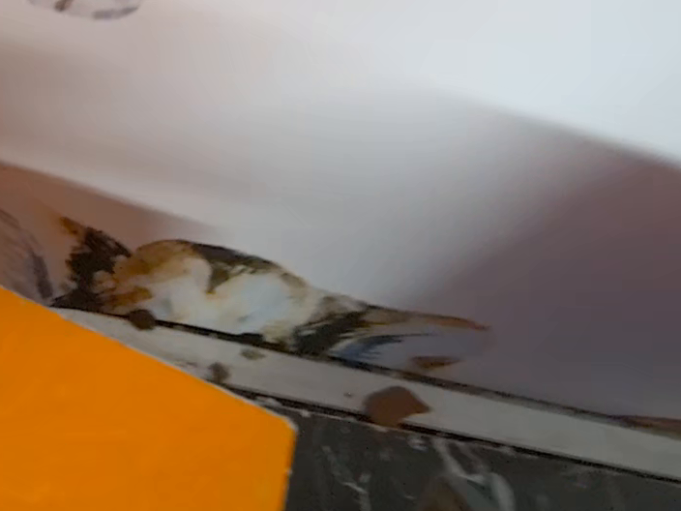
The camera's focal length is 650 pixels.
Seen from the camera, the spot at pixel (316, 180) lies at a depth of 0.26 m.
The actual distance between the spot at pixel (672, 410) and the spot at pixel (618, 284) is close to 0.15 m.
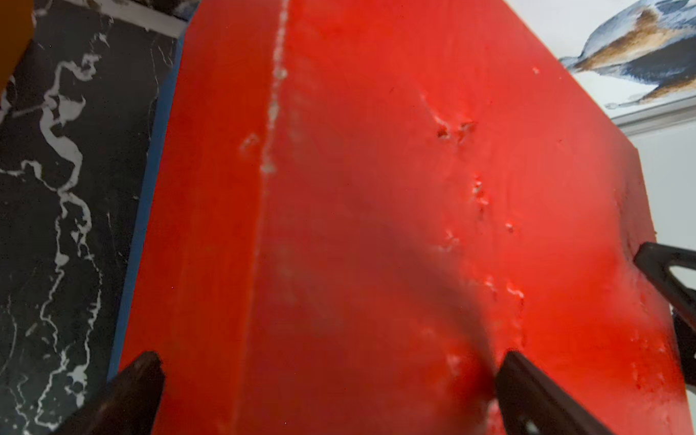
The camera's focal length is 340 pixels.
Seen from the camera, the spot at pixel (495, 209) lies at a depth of 0.12 m.
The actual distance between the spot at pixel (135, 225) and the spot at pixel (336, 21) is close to 0.23 m.
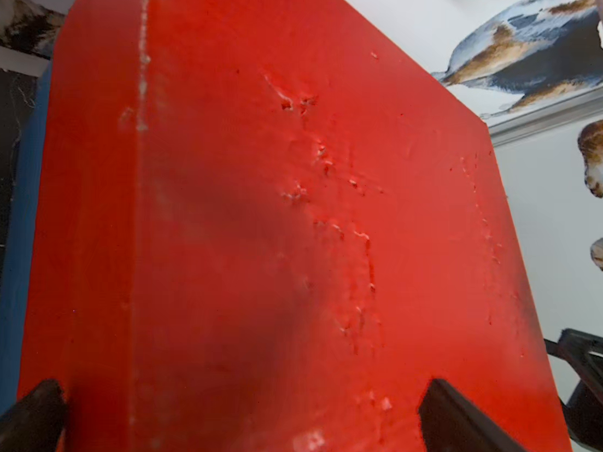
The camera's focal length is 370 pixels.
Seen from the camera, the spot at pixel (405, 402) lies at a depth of 0.15 m.
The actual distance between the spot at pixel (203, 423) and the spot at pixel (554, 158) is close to 0.76 m.
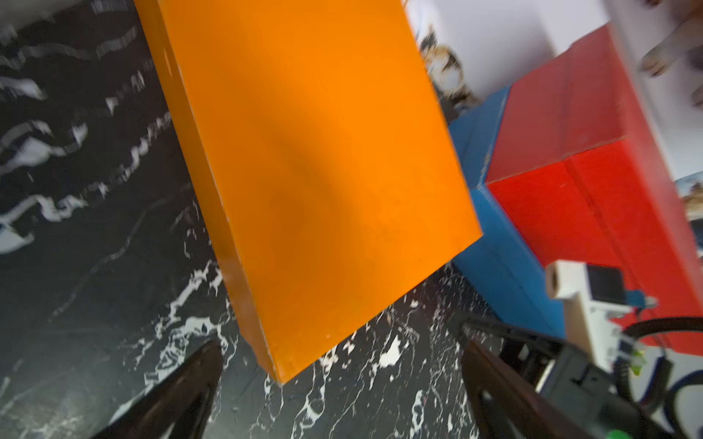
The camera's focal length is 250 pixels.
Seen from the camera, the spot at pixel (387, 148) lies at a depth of 0.22 m.
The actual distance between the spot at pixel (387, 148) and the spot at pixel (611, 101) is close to 0.22 m.
